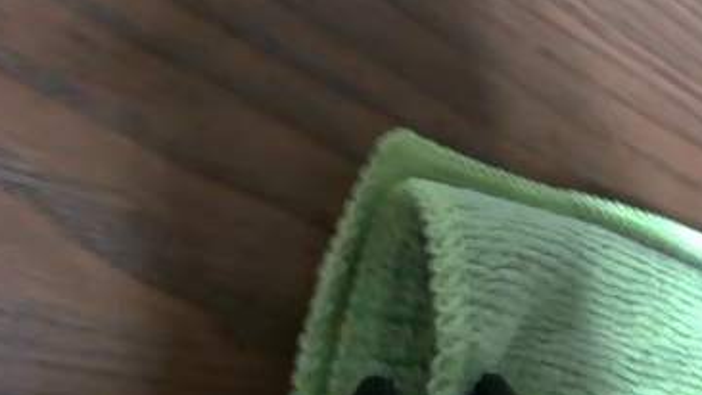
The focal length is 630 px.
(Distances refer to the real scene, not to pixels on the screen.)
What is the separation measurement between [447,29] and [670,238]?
0.070 meters

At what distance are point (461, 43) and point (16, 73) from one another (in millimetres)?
81

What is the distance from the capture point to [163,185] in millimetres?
101

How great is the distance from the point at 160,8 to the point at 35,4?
1.8cm

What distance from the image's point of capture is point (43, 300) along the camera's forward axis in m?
0.092

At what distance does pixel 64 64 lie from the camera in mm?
98

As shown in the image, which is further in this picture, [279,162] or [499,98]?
[499,98]

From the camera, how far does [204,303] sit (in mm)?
101

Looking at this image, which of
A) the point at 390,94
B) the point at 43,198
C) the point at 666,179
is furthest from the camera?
the point at 666,179

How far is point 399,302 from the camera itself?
103 mm

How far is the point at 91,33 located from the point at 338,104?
0.137ft

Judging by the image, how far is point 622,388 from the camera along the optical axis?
0.384 feet

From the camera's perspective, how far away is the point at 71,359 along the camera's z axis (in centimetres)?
9.2

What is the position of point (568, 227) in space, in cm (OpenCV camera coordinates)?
(4.3, 0.6, 11.8)

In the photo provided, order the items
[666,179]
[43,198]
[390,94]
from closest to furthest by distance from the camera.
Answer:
[43,198] → [390,94] → [666,179]

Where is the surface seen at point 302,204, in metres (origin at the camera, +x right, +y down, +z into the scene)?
(-0.008, 0.001, 0.110)

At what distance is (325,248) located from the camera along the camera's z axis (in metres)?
0.110

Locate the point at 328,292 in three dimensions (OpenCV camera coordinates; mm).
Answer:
(-3, 16, 104)

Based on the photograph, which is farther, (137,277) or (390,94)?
(390,94)

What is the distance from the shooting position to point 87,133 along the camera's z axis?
0.321 ft

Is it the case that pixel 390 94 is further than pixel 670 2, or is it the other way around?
pixel 670 2

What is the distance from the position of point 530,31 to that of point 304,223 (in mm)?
72

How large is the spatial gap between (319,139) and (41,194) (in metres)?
0.044
